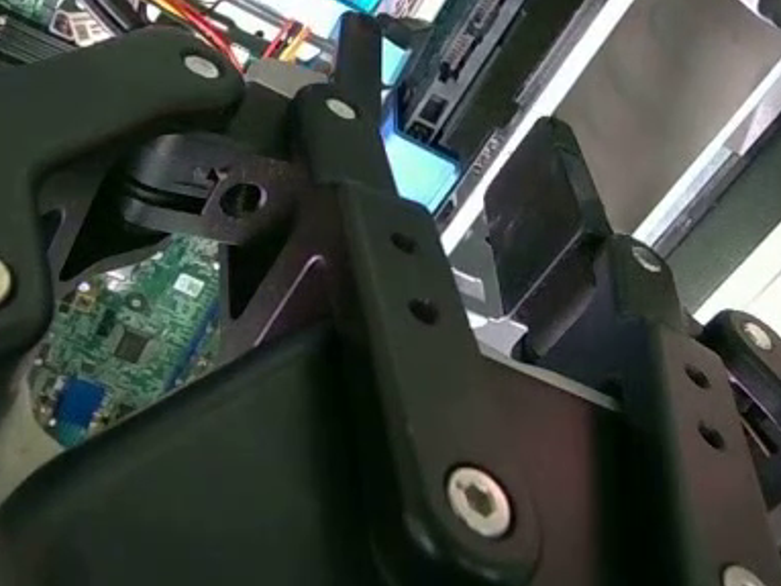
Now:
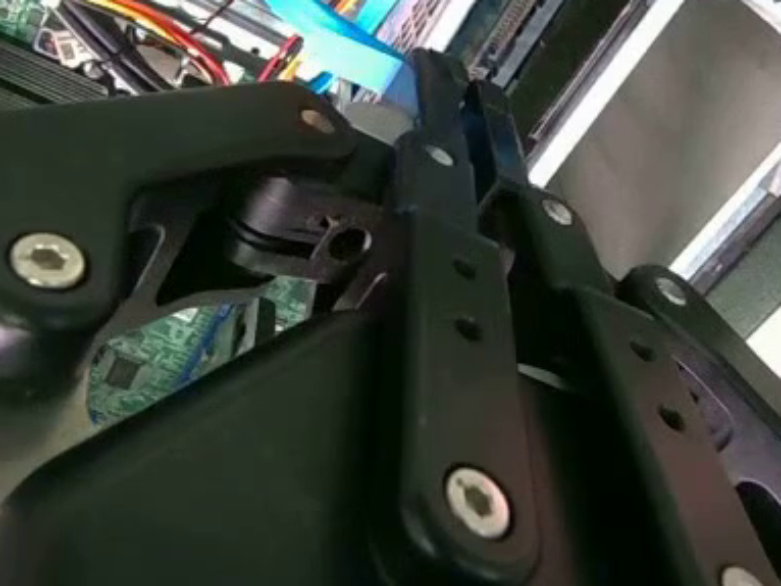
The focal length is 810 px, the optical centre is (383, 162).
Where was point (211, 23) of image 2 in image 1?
[217, 7]
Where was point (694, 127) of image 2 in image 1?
[672, 100]
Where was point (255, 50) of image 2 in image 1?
[259, 32]
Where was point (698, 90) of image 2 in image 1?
[677, 66]
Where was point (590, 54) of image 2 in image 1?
[568, 22]
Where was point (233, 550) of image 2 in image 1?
on the gripper
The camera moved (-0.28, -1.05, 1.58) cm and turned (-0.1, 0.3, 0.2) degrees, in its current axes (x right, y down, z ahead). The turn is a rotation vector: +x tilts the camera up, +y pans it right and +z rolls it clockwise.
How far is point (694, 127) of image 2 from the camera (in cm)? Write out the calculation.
Same point in image 1: (672, 100)
Lens distortion: small
Corrected for the turn = (672, 100) rotated by (0.1, -0.3, -0.2) degrees = (667, 98)
Disparity in y = 98 - 127 = -29 px
Pixels from centre = 98 - 162 = -64 px
Depth = (focal length * move down - pixels from centre * move ahead) / disparity = (810 * (-1.05) - (-64) * 1.58) / (-29) = (-850.5 - (-101.12)) / (-29) = -749.38 / (-29) = 25.8 cm
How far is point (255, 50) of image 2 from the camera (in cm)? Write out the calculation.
Same point in image 1: (259, 32)
Lens distortion: small
Corrected for the turn = (259, 32) rotated by (0.1, -0.3, -0.2) degrees = (254, 31)
Disparity in y = 31 - 50 = -19 px
Pixels from centre = 31 - 162 = -131 px
Depth = (focal length * move down - pixels from centre * move ahead) / disparity = (810 * (-1.05) - (-131) * 1.58) / (-19) = (-850.5 - (-206.98)) / (-19) = -643.52 / (-19) = 33.9 cm
